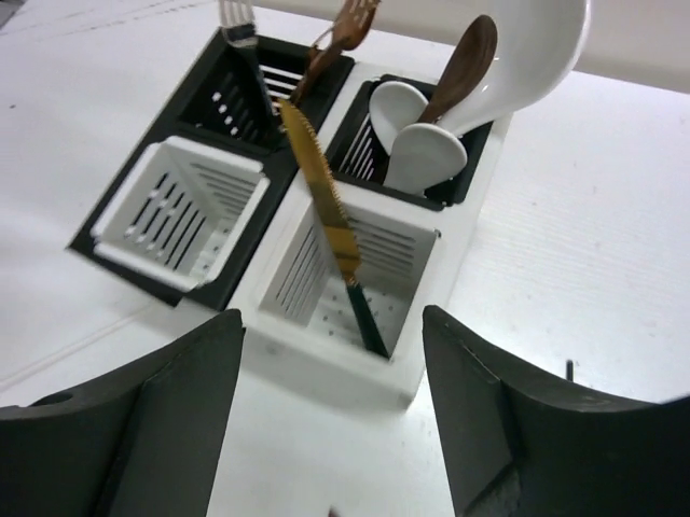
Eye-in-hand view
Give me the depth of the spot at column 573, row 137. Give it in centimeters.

approx. 39.4 cm

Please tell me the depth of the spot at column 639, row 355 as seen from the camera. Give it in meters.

approx. 0.318 m

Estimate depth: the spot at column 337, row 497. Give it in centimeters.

approx. 30.3 cm

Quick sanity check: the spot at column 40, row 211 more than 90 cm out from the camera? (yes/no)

no

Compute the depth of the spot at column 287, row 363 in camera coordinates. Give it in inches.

approx. 13.4 in

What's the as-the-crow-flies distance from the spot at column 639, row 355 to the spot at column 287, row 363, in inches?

approx. 10.6 in

